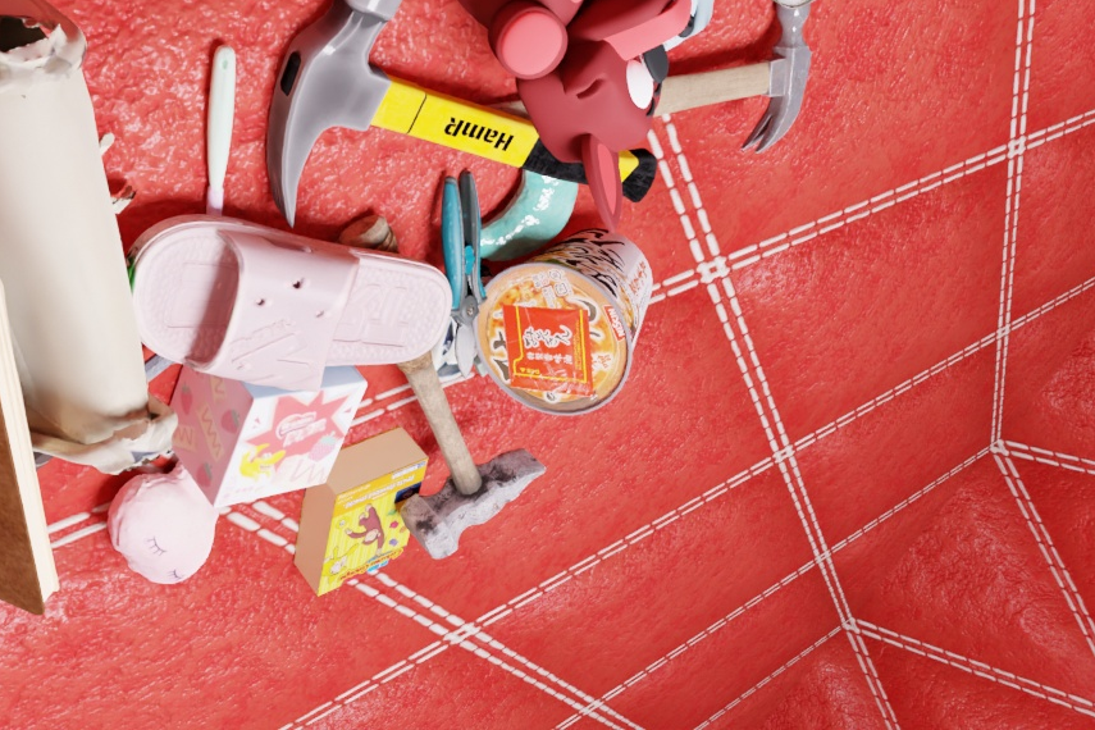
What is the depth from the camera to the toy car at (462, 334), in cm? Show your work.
Edges: (465, 270), (471, 375)
Real span parallel to the image plane ≈ 8.2 cm
Span in the image = √((471 - 465)² + (375 - 270)²) = 105 px
Focal length ≈ 1180 px
Depth = focal length × real span / span in the image = 1180 × 8.2 / 105 = 92.2 cm
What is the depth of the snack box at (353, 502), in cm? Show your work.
Edges: (403, 428), (319, 595)
Real span parallel to the image plane ≈ 15.6 cm
Span in the image = √((403 - 319)² + (595 - 428)²) = 187 px
Depth = focal length × real span / span in the image = 1180 × 15.6 / 187 = 98.4 cm
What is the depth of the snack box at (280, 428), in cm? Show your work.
Edges: (170, 402), (361, 402)
Real span parallel to the image plane ≈ 12.8 cm
Span in the image = 361 - 170 = 191 px
Depth = focal length × real span / span in the image = 1180 × 12.8 / 191 = 79.1 cm
